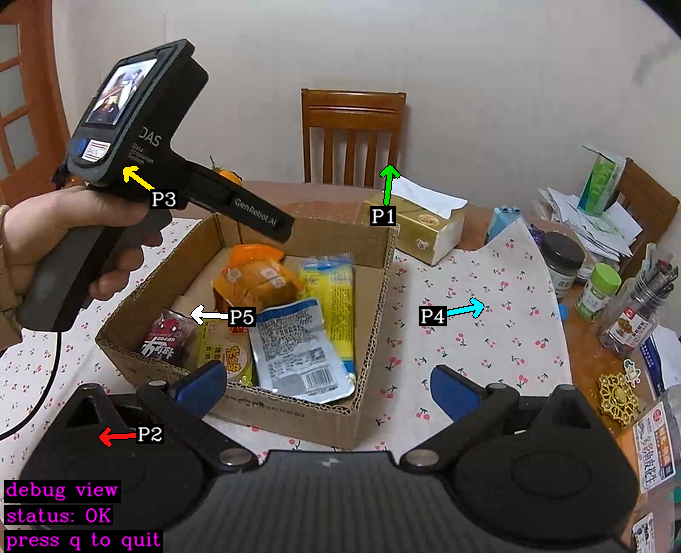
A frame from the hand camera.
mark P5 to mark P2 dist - 318 millimetres
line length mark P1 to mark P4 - 881 millimetres
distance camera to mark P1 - 1111 millimetres
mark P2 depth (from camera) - 52 millimetres
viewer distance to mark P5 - 350 millimetres
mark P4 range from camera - 375 millimetres
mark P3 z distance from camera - 122 millimetres
